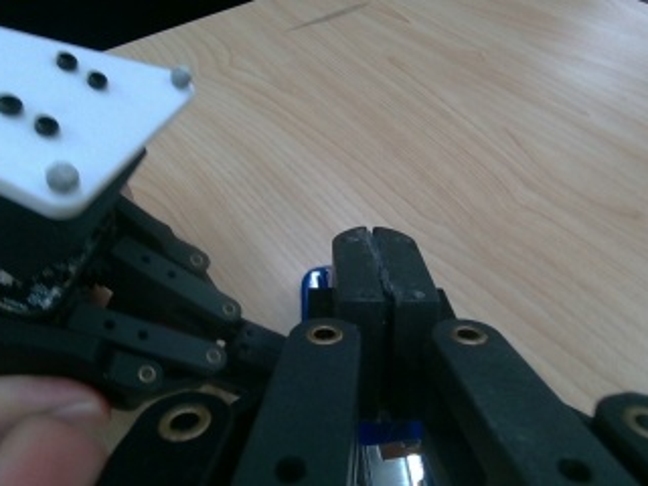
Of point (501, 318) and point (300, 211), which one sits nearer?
point (501, 318)

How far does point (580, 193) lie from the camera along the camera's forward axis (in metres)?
0.26

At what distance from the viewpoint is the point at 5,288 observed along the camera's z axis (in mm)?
119

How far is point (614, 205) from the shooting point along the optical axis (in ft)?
0.81

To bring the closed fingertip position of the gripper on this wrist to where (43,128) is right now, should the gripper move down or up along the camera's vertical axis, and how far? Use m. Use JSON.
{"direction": "up", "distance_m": 0.030}

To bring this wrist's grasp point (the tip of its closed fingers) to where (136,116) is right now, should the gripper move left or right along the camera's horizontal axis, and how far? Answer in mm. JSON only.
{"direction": "left", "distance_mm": 58}

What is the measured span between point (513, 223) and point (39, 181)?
225 millimetres

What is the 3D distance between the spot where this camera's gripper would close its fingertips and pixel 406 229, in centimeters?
13.8

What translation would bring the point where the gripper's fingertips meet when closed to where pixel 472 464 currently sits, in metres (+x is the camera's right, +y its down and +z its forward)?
(0.009, 0.025, -0.051)

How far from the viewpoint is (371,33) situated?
14.93 inches

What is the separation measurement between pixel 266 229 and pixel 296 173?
4.7 cm

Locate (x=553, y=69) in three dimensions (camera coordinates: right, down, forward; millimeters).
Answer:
(178, -134, 333)

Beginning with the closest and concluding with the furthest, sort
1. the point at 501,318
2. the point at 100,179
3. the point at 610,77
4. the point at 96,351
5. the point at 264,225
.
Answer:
the point at 100,179, the point at 96,351, the point at 501,318, the point at 264,225, the point at 610,77

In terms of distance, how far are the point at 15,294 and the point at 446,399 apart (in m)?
0.12

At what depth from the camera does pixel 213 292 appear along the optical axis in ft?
0.52

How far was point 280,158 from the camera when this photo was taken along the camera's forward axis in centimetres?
28.5

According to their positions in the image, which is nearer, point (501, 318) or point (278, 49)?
point (501, 318)

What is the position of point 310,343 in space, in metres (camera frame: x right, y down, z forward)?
(-0.002, 0.015, 0.067)

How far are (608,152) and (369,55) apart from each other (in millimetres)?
191

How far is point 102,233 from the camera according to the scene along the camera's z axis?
140 mm

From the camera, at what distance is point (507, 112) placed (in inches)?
11.97

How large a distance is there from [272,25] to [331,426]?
0.41 metres

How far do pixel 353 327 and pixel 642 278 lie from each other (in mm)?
215

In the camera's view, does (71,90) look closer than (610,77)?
Yes

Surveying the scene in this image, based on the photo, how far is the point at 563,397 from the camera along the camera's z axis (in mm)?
184

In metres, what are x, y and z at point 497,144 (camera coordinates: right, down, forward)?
(0.113, -0.064, 0.284)

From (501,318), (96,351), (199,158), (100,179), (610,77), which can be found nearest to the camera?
(100,179)
